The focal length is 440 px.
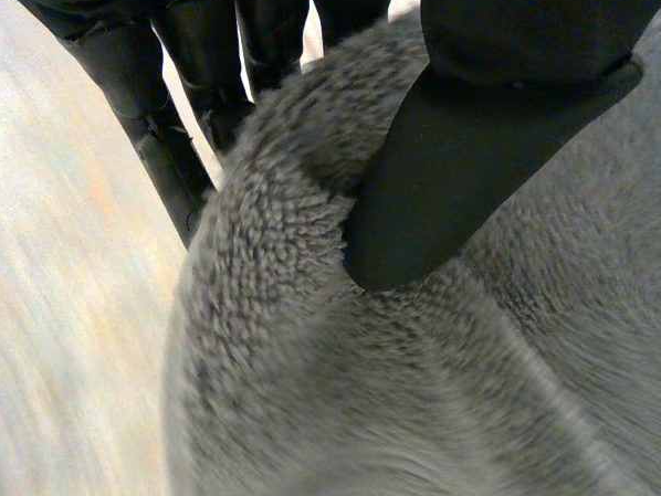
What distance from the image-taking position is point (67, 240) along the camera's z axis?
0.54 m

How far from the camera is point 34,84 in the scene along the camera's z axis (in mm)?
569

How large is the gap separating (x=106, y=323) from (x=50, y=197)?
177mm

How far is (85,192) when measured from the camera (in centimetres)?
55.2

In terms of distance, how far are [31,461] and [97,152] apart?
37.6 centimetres

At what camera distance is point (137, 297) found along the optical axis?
53.6 cm

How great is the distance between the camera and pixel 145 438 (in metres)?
0.51

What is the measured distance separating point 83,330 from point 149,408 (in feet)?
0.41

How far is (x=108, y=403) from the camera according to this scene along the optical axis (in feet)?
1.68

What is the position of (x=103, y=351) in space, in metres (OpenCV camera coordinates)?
(-0.274, 0.126, 0.522)

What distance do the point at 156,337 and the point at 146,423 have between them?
3.98 inches

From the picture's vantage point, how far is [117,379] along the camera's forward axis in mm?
518

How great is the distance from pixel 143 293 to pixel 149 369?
0.305ft

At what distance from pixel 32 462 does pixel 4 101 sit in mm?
448

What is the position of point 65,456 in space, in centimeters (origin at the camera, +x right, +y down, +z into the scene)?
(-30.6, 24.2, 49.8)

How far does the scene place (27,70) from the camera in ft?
1.88

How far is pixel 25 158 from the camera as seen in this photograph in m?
0.55

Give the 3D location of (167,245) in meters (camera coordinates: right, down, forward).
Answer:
(-0.206, -0.003, 0.550)
